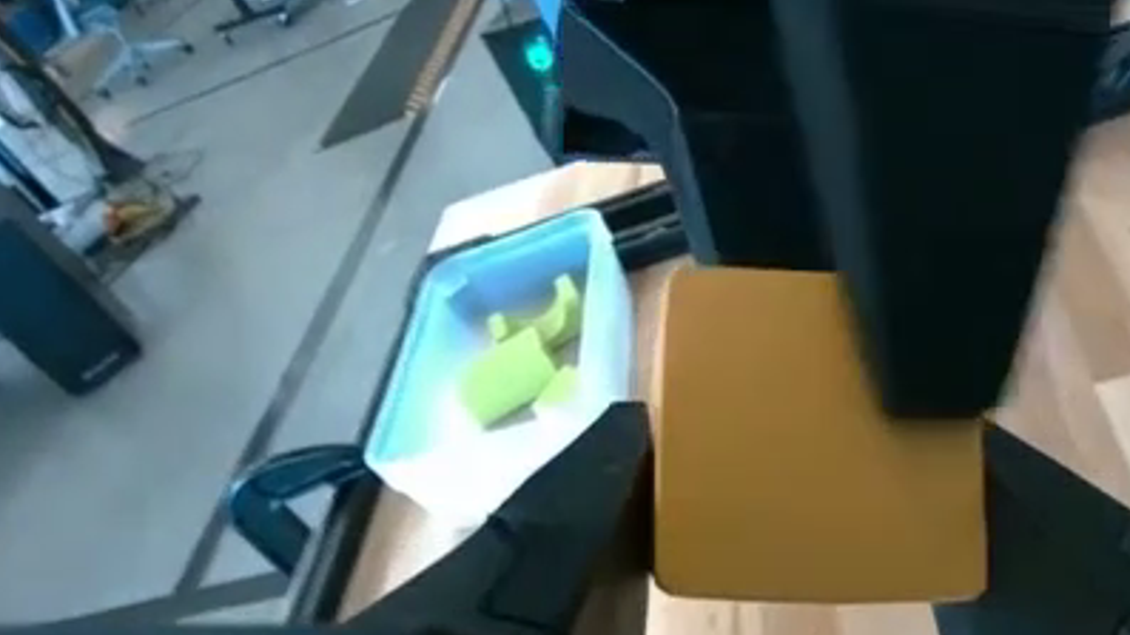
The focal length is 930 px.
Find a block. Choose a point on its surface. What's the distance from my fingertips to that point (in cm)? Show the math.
Where the fingertips would meet: at (791, 452), depth ≈ 11.0 cm
Block: at (818, 494), depth ≈ 8.6 cm
Forward = object depth − fingertip depth = 8.6 − 11.0 = -2.4 cm
Right of the fingertips ≈ 0.0 cm
Down from the fingertips ≈ 0.0 cm
Total distance = √(forward² + right² + down²) = √((-2.4)² + 0.0² + 0.0²) = 2.4 cm
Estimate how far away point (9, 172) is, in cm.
384.4
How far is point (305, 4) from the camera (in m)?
5.457
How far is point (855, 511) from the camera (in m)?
0.085
